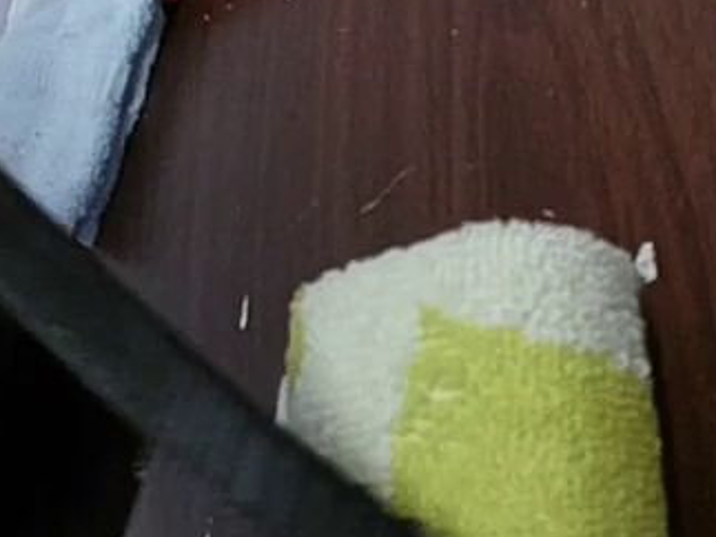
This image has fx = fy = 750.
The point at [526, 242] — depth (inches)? 3.2 inches
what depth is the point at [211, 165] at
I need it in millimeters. 237 millimeters
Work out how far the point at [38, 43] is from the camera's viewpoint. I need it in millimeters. 334 millimeters
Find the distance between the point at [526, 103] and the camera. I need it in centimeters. 14.1 centimeters
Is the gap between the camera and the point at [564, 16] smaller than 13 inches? Yes
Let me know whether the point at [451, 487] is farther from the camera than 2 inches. Yes
